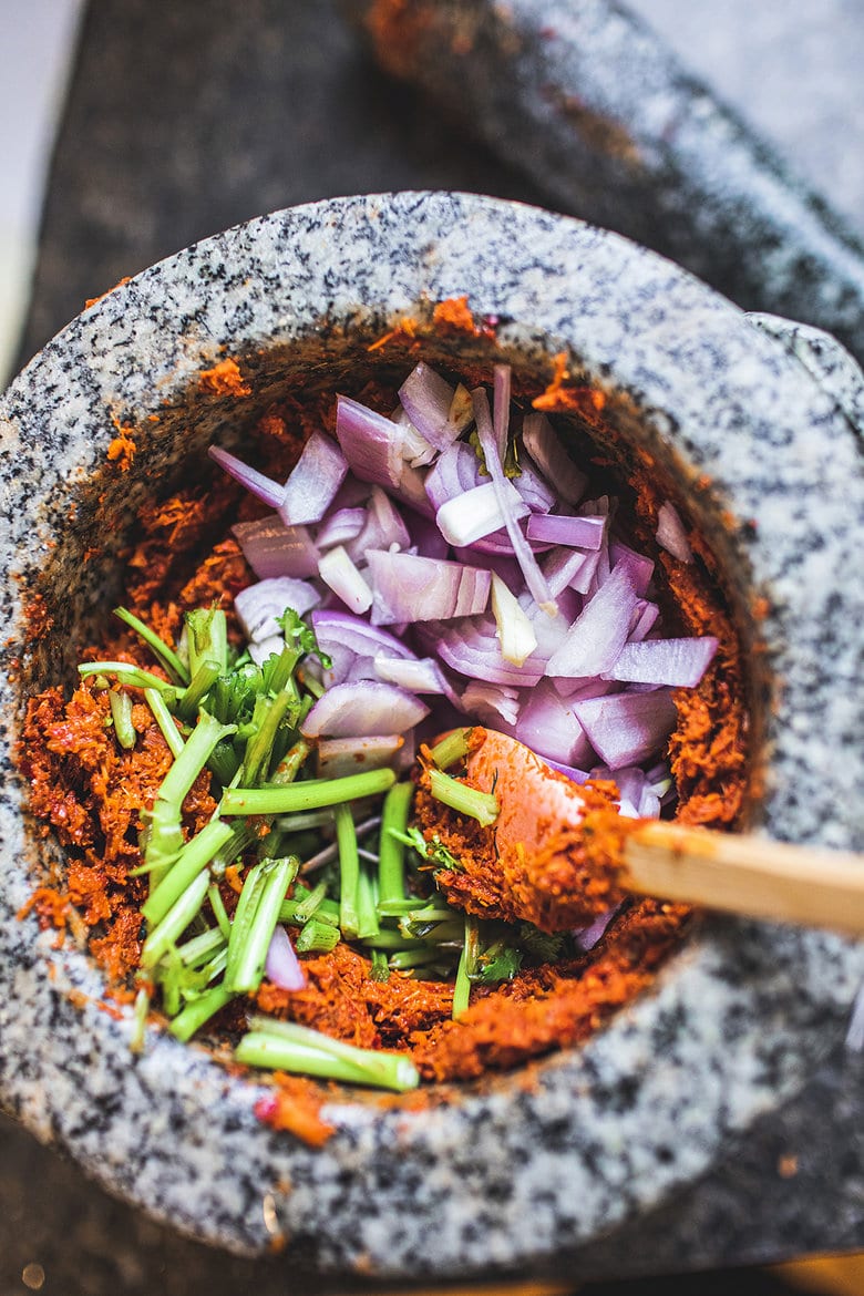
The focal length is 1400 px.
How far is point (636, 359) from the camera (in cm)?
22.0
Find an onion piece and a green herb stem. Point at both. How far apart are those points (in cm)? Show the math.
Onion piece: pixel (503, 503), depth ~ 24.1 cm
Green herb stem: pixel (320, 1053), depth ~ 23.1 cm
Difference across the image ~ 9.7 cm
Depth difference = 24.1 - 23.1 = 1.0 cm
Total distance = sqrt(difference across the image**2 + depth difference**2) = sqrt(9.7**2 + 1.0**2) = 9.8 cm
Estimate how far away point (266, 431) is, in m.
0.255
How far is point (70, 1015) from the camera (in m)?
0.226
